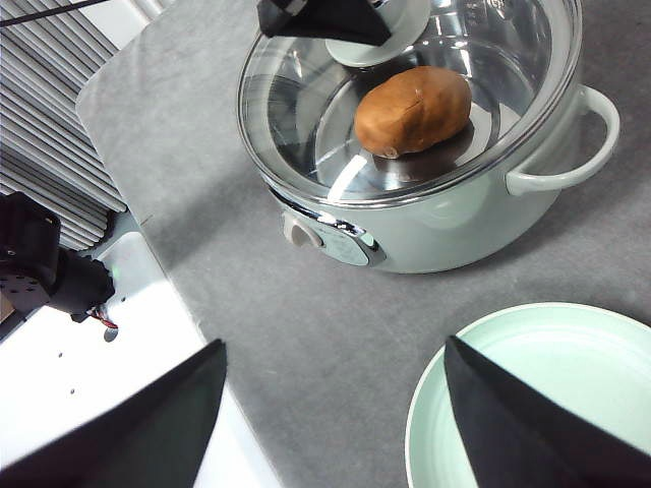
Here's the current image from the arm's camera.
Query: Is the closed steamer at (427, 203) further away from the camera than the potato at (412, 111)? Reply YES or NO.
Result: NO
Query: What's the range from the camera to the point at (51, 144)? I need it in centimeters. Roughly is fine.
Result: 141 cm
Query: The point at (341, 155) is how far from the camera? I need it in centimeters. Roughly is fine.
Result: 43 cm
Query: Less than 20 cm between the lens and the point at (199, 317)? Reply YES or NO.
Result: NO
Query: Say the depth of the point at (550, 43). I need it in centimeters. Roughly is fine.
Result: 29 cm
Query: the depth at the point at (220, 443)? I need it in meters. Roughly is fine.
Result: 0.40 m
